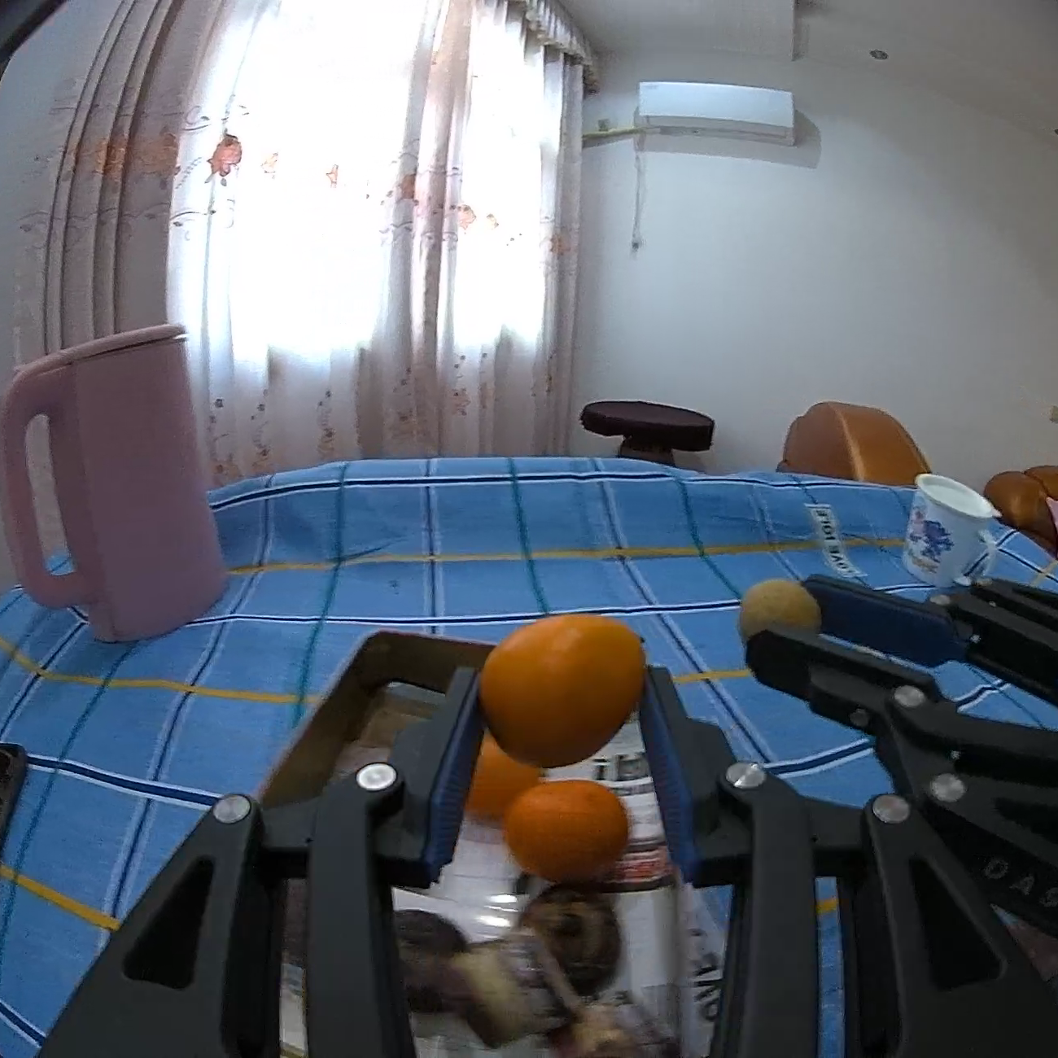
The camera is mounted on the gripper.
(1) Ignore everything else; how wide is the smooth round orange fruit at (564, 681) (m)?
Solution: 0.036 meters
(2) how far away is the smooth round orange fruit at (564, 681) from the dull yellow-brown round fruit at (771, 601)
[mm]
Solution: 70 millimeters
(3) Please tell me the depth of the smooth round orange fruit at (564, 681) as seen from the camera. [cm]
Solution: 9.9 centimeters
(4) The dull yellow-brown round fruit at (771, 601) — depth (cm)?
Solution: 13.4 centimeters
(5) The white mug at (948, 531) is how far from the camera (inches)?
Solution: 15.2 inches
